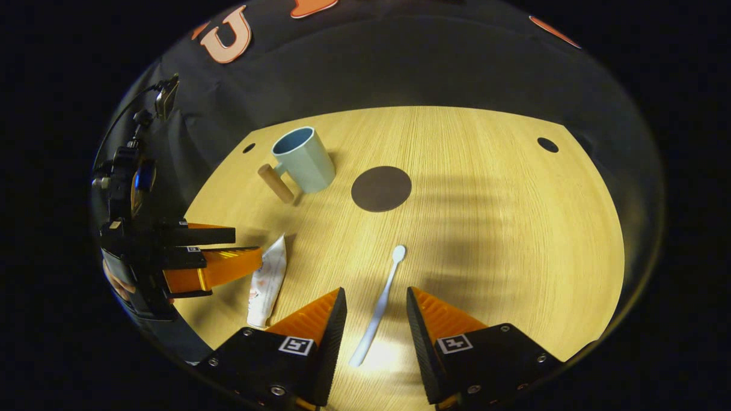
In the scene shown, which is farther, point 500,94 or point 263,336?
point 500,94

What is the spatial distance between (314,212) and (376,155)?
0.155 metres

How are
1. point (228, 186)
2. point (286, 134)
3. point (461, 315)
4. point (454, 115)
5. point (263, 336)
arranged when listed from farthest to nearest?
point (228, 186)
point (454, 115)
point (286, 134)
point (461, 315)
point (263, 336)

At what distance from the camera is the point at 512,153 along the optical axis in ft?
0.856

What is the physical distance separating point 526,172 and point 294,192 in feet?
1.331

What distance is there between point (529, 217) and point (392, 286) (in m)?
0.212

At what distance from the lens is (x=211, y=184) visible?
470 millimetres

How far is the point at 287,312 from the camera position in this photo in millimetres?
202

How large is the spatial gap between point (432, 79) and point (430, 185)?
29.7cm

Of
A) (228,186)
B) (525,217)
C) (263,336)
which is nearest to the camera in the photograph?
(263,336)

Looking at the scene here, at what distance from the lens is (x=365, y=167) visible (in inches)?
12.65

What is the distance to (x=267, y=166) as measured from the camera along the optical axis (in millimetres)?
226

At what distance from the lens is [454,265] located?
19.3 centimetres

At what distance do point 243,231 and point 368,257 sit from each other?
9.65 inches

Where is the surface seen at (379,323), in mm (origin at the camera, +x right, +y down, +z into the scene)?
(14, 147, 175)

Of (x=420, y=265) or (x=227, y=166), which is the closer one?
(x=420, y=265)

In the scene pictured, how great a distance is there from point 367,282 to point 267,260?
13.6 cm

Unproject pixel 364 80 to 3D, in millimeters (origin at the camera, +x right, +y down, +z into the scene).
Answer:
(-6, -344, 378)

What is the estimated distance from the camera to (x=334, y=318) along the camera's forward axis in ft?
0.329

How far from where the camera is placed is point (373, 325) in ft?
0.568

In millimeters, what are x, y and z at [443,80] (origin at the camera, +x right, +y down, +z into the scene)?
(169, -316, 314)

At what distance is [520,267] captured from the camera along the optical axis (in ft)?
0.535

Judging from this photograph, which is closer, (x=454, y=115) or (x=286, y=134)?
(x=286, y=134)
